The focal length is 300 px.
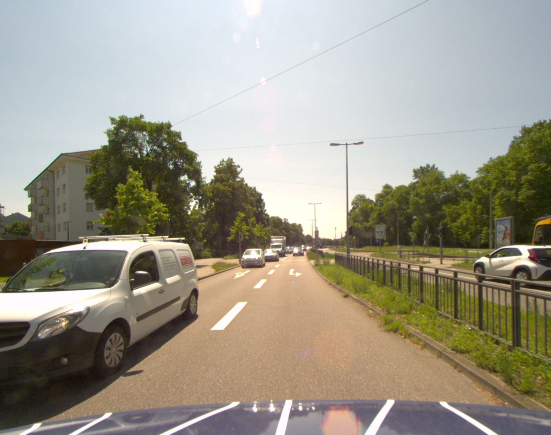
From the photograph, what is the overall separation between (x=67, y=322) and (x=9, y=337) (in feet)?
1.59

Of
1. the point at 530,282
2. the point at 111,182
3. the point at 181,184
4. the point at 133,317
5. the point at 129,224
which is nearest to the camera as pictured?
the point at 133,317

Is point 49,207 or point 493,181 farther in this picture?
point 493,181

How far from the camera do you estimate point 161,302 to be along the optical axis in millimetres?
5175

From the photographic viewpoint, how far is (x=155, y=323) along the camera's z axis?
4.95m

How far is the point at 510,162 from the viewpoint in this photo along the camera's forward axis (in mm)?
56875

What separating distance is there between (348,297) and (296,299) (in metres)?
1.62

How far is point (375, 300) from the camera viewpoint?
7.75 m

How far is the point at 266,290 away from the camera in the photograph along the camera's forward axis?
37.7 feet

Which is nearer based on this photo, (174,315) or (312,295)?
(174,315)

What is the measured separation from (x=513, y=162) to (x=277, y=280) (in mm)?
61920

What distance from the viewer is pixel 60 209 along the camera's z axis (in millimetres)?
47407

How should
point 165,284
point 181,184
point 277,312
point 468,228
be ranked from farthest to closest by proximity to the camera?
point 468,228
point 181,184
point 277,312
point 165,284

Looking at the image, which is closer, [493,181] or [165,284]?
[165,284]

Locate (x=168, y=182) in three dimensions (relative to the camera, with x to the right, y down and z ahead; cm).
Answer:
(-906, -286, 2644)

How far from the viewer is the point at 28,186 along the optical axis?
2447 inches

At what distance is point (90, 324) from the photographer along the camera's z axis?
3495mm

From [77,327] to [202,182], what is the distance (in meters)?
25.8

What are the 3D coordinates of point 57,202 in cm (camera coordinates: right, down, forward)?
(-3292, -196, 4772)

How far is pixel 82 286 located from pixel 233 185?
150 feet

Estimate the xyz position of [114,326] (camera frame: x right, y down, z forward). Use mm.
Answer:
(-2043, 1391, 3795)

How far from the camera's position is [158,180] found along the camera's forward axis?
30.7 metres

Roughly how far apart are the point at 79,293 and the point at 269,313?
4.30 meters
